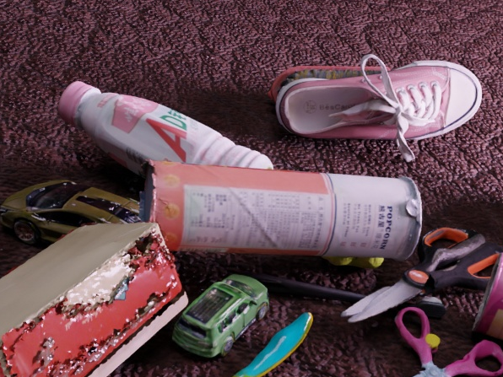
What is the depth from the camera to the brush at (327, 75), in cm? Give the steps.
Opposite edges: (268, 95), (379, 67)
Actual size across the line of sight ≈ 13.5 cm
Apparent size = sqrt((379 - 268)^2 + (95 - 67)^2) = 114 px
Focal length ≈ 770 px
Distance from the camera = focal length * actual size / apparent size = 770 * 13.5 / 114 = 91.2 cm
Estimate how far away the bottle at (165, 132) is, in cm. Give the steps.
Opposite edges: (74, 82), (264, 169)
Actual size across the line of sight ≈ 18.9 cm
Apparent size = sqrt((264 - 74)^2 + (169 - 82)^2) = 209 px
Distance from the camera = focal length * actual size / apparent size = 770 * 18.9 / 209 = 69.6 cm
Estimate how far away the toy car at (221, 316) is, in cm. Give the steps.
Opposite edges: (185, 350), (257, 279)
Actual size across the line of sight ≈ 7.6 cm
Apparent size = sqrt((257 - 185)^2 + (350 - 279)^2) = 101 px
Distance from the camera = focal length * actual size / apparent size = 770 * 7.6 / 101 = 57.9 cm
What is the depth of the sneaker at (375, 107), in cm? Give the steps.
Opposite edges: (269, 91), (476, 112)
Actual size across the line of sight ≈ 22.7 cm
Apparent size = sqrt((476 - 269)^2 + (112 - 91)^2) = 208 px
Distance from the camera = focal length * actual size / apparent size = 770 * 22.7 / 208 = 84.0 cm
